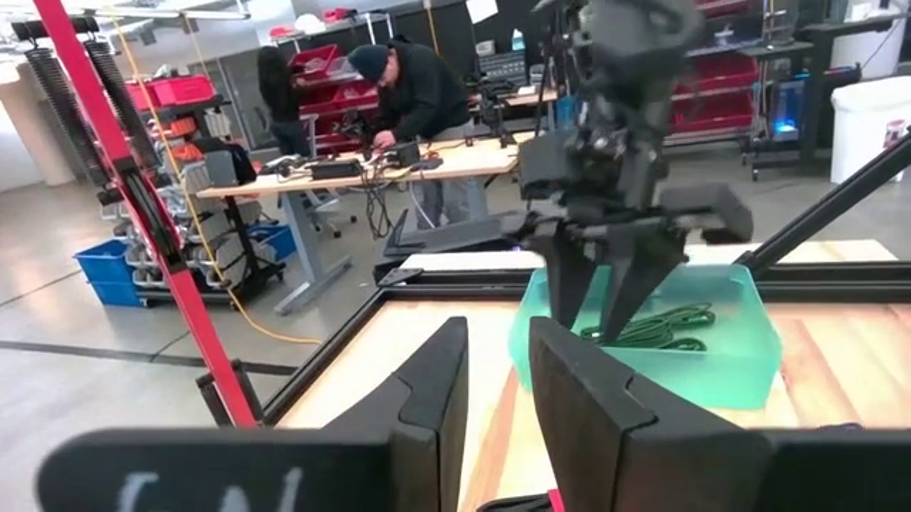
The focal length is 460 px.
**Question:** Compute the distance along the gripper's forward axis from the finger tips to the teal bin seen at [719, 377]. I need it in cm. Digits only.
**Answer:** 26.2

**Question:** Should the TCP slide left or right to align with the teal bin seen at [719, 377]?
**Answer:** right

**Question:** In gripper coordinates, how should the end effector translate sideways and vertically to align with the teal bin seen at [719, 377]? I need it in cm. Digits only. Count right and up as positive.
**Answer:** [22.7, -18.9]

